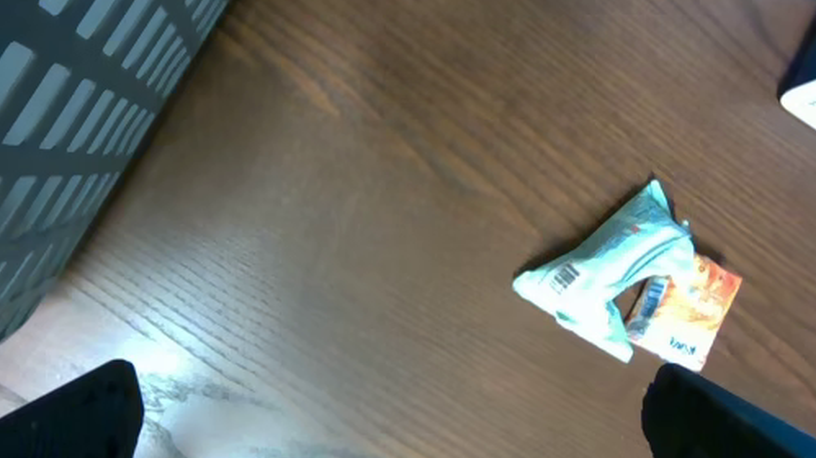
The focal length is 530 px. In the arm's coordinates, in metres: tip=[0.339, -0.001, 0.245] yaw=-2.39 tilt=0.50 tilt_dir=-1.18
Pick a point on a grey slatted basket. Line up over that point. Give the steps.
Grey slatted basket: at (13, 105)
Spot straight below the gripper: (313, 260)
Error right in the image ≈ -0.092 m
Error up in the image ≈ 0.061 m
Image right, in the arm's axes = (cos(yaw), sin(yaw)) = (cos(-2.39), sin(-2.39)) = (-0.731, -0.683)
Image up, in the arm's axes = (-sin(yaw), cos(yaw)) = (0.683, -0.731)
Move = error right × image right + error up × image up = -0.092 × (-0.731, -0.683) + 0.061 × (0.683, -0.731) = (0.109, 0.018) m
Target = tip + move = (0.339, -0.001) + (0.109, 0.018) = (0.448, 0.017) m
Length of the move = √(0.109² + 0.018²) = 0.110 m
Lined up already (within 0.02 m)? 0.110 ≥ 0.02, so no
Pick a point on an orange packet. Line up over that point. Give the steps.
Orange packet: at (677, 313)
Spot straight below the gripper: (313, 260)
Error right in the image ≈ 0.246 m
Error up in the image ≈ -0.036 m
Image right, in the arm's axes = (cos(yaw), sin(yaw)) = (cos(-2.39), sin(-2.39)) = (-0.731, -0.683)
Image up, in the arm's axes = (-sin(yaw), cos(yaw)) = (0.683, -0.731)
Move = error right × image right + error up × image up = 0.246 × (-0.731, -0.683) + (-0.036) × (0.683, -0.731) = (-0.204, -0.142) m
Target = tip + move = (0.339, -0.001) + (-0.204, -0.142) = (0.135, -0.143) m
Length of the move = √((-0.204)² + (-0.142)²) = 0.249 m
Lined up already (within 0.02 m)? 0.249 ≥ 0.02, so no
